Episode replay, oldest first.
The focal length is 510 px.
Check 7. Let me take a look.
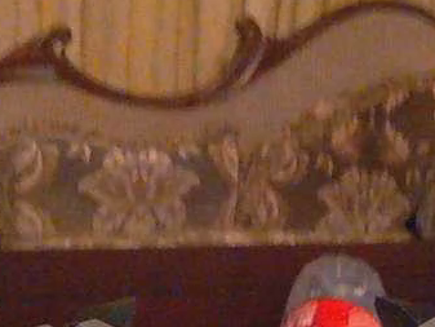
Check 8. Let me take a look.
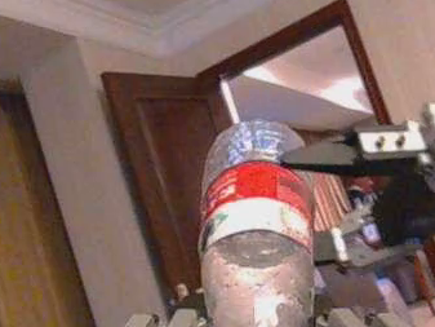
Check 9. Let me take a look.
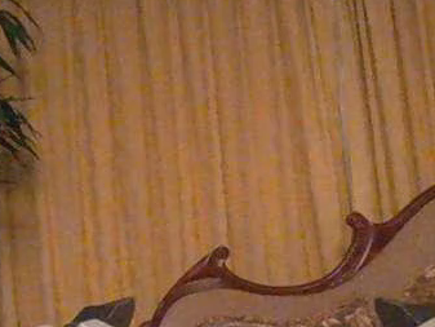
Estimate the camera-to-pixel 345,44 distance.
about 2.62 metres

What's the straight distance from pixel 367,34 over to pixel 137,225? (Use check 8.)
about 1.31 metres

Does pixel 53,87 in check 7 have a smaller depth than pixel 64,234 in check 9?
yes

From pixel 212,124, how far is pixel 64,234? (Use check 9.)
about 0.90 metres

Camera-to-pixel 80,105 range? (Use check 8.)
about 2.26 metres

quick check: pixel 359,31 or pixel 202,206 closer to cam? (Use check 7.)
pixel 202,206

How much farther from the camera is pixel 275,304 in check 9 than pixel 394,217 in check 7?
0.43 metres

